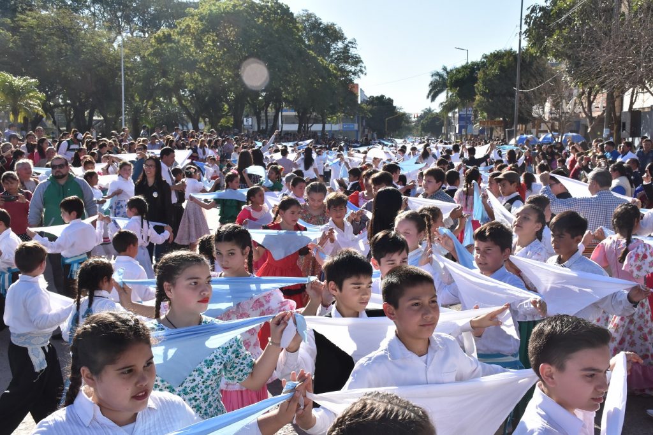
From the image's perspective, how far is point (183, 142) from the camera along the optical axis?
24438mm

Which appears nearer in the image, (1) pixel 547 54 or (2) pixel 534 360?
(2) pixel 534 360

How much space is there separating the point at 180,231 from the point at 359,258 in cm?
818

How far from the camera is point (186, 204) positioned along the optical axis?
1216 centimetres

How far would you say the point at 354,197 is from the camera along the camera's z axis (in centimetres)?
1040

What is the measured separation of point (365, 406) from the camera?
79.3 inches

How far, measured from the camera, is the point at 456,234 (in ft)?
28.7

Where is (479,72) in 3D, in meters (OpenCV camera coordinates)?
(15.59, -14.84, 73.19)

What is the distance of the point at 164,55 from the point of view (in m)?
52.7

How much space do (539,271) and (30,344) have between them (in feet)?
12.4

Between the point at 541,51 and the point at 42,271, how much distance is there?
38.5m

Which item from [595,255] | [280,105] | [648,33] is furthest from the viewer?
[280,105]

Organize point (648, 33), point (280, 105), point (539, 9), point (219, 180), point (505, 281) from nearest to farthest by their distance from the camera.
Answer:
point (505, 281) < point (219, 180) < point (648, 33) < point (539, 9) < point (280, 105)

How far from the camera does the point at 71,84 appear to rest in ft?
182

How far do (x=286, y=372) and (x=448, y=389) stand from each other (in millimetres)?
856

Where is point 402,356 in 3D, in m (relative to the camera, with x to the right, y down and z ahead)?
(0.35, 0.64, 3.28)

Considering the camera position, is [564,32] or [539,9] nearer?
[564,32]

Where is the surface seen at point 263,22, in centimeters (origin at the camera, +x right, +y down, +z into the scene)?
(-465, -1445, 5309)

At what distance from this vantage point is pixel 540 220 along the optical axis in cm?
613

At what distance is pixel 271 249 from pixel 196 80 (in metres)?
47.3

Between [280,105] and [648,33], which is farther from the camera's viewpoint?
[280,105]

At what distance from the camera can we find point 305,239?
7246 mm

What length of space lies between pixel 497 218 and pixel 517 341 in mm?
4486
